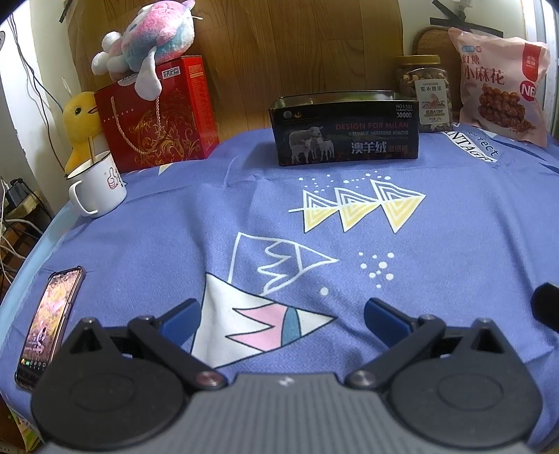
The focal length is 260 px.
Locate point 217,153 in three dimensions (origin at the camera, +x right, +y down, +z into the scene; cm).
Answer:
(-12.3, -15.4, 43.6)

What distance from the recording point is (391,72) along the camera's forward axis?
42.8 cm

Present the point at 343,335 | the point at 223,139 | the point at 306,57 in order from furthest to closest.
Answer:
the point at 223,139
the point at 306,57
the point at 343,335

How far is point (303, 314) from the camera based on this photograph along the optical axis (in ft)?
0.565

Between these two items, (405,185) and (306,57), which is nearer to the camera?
(405,185)

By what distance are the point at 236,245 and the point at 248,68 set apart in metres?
0.402

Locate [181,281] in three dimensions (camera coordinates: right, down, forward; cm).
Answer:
(-9.0, 3.6, 20.9)

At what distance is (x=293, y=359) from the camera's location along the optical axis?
0.150 m

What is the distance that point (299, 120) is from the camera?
30.7 cm

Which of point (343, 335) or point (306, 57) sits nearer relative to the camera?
point (343, 335)

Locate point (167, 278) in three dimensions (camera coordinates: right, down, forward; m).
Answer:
(-0.106, 0.035, 0.214)

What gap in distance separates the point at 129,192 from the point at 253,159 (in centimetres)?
21.8

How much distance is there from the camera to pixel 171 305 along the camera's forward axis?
0.630 ft

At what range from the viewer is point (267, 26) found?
372 mm

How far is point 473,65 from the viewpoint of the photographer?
12.79 inches

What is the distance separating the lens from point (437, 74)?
1.115 feet

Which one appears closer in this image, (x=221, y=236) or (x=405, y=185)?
(x=221, y=236)

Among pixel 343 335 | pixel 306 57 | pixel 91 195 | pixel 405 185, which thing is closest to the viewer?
pixel 343 335

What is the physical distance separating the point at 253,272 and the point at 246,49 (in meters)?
0.449

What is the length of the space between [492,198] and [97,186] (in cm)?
52.5

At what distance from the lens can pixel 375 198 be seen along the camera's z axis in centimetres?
26.0

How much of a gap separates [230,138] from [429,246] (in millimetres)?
432

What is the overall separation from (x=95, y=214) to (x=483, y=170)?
57.2 cm
